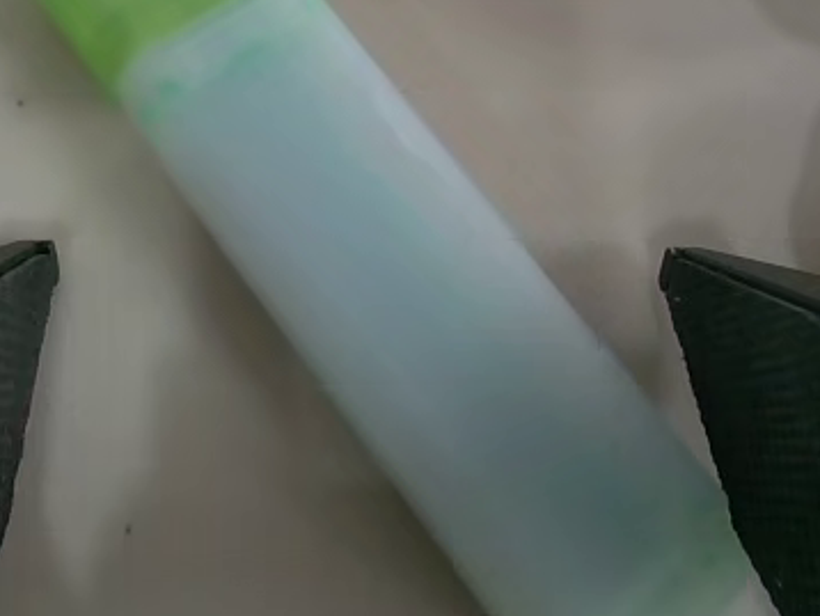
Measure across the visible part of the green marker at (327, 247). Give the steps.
Actual size ≈ 2.5 cm
Edge pixels: (258, 298), (451, 157)
Size in pixels = sqrt((451 - 258)^2 + (298 - 157)^2) = 239 px
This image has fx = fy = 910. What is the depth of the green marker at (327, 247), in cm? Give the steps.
Distance from the camera = focal length * actual size / size in pixels = 910 * 2.5 / 239 = 9.5 cm
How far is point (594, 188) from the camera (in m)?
0.109
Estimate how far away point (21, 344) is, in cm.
8.7
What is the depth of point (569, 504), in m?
0.085
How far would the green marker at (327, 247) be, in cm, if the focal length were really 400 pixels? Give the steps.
Distance from the camera = focal length * actual size / size in pixels = 400 * 2.5 / 239 = 4.2 cm
